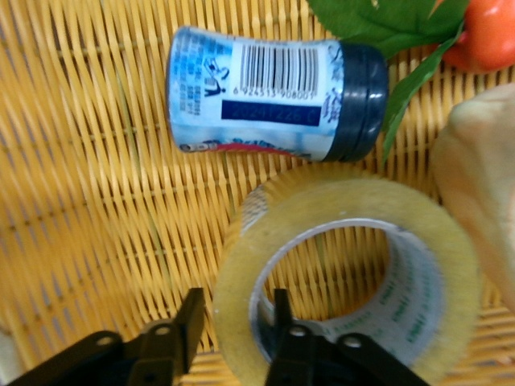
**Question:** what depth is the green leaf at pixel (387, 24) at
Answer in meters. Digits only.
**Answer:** 0.131

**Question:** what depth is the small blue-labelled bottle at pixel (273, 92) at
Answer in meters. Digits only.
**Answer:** 0.107

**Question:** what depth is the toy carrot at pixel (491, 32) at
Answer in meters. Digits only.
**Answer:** 0.116

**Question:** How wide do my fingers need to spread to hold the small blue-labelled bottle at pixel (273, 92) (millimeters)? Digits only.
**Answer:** 39

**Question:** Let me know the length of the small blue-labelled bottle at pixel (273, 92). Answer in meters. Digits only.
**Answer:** 0.078

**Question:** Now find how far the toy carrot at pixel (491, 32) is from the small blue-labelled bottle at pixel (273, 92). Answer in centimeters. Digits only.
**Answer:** 8.6

